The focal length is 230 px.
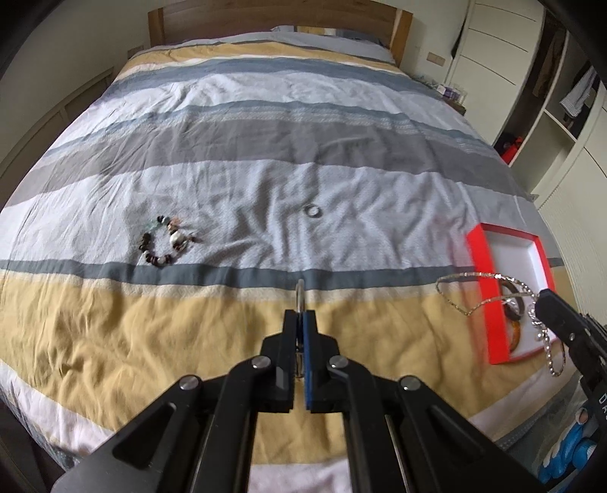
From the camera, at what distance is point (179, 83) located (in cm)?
57.7

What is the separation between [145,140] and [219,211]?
299 mm

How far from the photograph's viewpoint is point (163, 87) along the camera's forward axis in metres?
0.575

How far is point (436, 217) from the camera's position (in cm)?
30.7

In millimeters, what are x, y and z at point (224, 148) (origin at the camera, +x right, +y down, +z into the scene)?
(-129, -180, 348)

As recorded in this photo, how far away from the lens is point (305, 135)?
38.8cm

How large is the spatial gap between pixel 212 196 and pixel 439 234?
319mm

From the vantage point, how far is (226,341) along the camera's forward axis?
0.200 m

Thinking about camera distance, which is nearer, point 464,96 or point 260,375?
point 260,375

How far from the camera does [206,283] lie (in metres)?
0.226

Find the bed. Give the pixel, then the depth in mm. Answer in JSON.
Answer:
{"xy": [114, 341], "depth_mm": 176}

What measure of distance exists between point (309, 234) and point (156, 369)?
0.227m

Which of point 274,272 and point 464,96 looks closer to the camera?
point 274,272

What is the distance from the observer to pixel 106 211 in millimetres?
256

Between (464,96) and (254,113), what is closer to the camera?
(254,113)

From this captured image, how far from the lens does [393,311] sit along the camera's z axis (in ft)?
0.774

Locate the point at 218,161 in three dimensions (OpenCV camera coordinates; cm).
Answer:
(-12.8, -14.6, 32.6)

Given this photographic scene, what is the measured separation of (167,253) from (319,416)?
0.232 m
